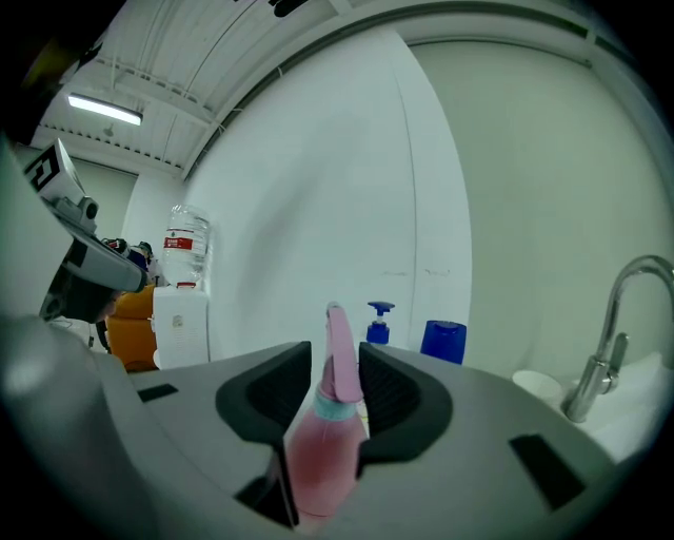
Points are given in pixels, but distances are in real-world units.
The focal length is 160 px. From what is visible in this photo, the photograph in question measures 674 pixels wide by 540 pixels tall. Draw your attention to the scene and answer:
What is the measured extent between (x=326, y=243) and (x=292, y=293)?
0.514ft

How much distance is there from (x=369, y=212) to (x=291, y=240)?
22.1cm

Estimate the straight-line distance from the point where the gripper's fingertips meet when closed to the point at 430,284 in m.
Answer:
0.22

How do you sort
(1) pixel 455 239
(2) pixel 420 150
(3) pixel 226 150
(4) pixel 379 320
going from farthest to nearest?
(3) pixel 226 150 → (2) pixel 420 150 → (1) pixel 455 239 → (4) pixel 379 320

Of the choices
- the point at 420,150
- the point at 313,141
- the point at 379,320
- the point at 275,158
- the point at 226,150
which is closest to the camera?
the point at 379,320

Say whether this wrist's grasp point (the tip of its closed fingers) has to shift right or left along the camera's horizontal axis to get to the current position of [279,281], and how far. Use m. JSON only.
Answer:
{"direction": "left", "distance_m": 0.151}

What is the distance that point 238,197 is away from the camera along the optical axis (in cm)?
65.7

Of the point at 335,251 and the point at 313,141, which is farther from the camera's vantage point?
the point at 313,141

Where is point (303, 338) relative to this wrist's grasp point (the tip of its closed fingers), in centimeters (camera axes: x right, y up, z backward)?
(-7.2, -11.3, -25.4)

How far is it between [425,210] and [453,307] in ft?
0.58

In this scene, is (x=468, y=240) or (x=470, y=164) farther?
(x=470, y=164)

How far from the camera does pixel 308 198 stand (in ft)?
1.34

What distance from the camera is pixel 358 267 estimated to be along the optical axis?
0.32m

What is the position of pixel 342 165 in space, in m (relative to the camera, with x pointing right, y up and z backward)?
(0.016, 0.265, -0.365)

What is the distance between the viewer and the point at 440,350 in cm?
15.6

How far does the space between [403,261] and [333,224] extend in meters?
0.18

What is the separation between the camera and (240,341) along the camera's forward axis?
0.51m

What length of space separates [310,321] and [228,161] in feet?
4.25

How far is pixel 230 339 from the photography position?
557 millimetres

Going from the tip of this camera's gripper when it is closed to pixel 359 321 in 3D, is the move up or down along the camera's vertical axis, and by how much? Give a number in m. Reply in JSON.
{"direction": "down", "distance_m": 0.049}

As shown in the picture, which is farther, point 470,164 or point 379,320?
point 470,164

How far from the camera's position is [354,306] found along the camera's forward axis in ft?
1.01

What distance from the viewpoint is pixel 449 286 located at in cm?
23.0

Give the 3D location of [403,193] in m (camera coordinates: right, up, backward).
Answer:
(0.133, 0.148, -0.284)

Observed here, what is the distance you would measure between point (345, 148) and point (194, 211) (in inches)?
34.47

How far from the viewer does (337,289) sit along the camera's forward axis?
332mm

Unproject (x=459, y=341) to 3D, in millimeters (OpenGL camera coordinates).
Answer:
(147, -86, -153)
